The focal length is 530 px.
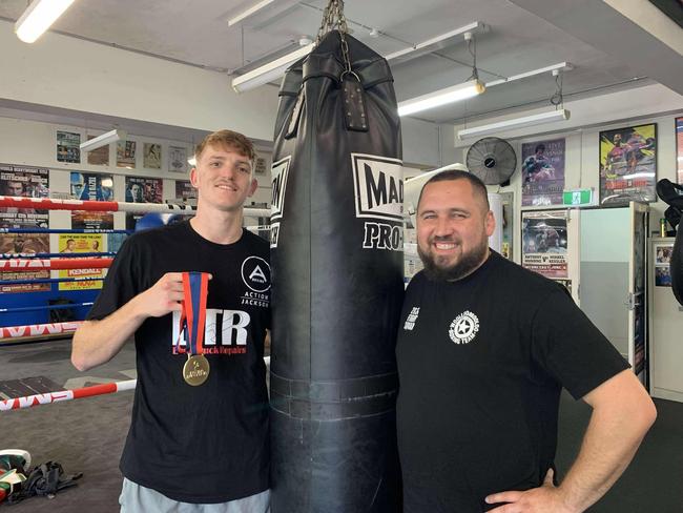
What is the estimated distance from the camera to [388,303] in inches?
53.6

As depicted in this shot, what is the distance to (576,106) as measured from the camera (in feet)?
22.1

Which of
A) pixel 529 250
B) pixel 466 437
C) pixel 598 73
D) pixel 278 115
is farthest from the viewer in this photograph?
pixel 529 250

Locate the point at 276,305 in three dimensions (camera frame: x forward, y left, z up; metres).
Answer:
(1.37, 0.17, -0.13)

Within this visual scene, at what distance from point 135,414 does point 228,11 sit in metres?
3.99

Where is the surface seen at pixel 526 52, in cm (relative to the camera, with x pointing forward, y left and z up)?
(536, -188, 207)

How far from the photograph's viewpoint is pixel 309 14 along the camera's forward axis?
14.9ft

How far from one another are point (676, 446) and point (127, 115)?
18.7 feet

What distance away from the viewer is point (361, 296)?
1288 mm

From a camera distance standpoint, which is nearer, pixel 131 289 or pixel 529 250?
pixel 131 289

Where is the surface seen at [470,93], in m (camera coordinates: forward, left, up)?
(4.90, -1.19, 1.52)

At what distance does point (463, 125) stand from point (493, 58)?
2.64m

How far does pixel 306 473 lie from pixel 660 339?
561 centimetres

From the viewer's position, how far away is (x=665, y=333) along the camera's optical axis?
5.61 m

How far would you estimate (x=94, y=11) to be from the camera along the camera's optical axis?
4.47 meters

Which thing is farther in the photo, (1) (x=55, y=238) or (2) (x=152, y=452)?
(1) (x=55, y=238)

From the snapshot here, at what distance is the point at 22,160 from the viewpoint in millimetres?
7840

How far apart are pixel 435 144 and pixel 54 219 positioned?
6.12 m

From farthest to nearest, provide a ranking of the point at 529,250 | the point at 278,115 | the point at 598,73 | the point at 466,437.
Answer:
the point at 529,250
the point at 598,73
the point at 278,115
the point at 466,437

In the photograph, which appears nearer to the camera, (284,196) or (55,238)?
(284,196)

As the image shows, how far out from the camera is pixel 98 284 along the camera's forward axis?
23.1ft

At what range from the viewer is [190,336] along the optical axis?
3.98 feet

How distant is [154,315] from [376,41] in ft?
15.1
